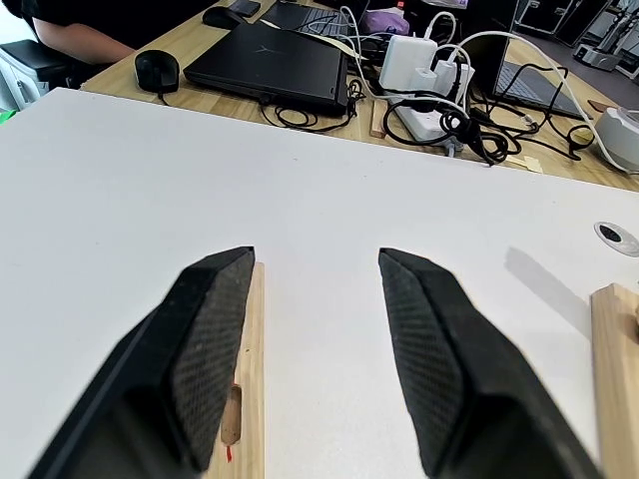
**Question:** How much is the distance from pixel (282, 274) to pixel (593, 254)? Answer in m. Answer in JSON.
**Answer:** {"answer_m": 0.354}

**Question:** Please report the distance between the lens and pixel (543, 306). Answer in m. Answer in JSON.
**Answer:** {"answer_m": 0.278}

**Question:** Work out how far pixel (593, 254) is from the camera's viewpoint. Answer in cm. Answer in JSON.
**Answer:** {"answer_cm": 34.3}

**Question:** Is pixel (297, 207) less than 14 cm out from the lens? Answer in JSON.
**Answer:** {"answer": false}

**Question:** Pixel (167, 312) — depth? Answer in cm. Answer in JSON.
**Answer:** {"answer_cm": 6.3}

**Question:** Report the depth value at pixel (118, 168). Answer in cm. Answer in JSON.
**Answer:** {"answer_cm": 31.1}

